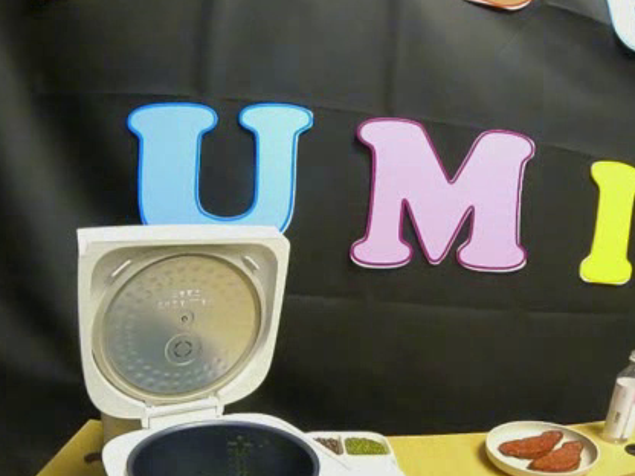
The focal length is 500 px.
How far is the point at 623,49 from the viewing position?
35.17 inches

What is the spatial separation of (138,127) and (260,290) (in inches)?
17.66

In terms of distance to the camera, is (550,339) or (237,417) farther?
(550,339)

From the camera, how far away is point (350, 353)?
0.874 m

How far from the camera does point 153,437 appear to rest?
0.481m

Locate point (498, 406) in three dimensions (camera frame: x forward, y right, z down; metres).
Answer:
(0.891, 0.373, 0.381)

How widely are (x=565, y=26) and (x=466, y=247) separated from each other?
0.615 m

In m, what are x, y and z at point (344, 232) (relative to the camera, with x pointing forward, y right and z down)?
(0.862, 0.047, -0.011)

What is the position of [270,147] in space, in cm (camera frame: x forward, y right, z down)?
(83.3, -8.0, -18.0)

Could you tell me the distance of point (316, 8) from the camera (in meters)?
0.833

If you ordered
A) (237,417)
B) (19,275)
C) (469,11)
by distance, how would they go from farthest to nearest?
(469,11), (19,275), (237,417)

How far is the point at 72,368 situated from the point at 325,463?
0.578 metres

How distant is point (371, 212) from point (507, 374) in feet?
1.508

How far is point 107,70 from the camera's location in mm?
773

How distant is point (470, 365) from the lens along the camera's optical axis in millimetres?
895

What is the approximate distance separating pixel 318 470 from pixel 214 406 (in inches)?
6.92

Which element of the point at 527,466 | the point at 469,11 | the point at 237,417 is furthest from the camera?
the point at 469,11

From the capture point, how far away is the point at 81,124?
30.30 inches

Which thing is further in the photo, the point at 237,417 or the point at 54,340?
the point at 54,340

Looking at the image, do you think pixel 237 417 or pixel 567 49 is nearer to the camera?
pixel 237 417

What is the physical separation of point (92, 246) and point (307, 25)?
2.115ft

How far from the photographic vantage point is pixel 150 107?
0.794 metres

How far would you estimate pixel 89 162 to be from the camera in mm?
781
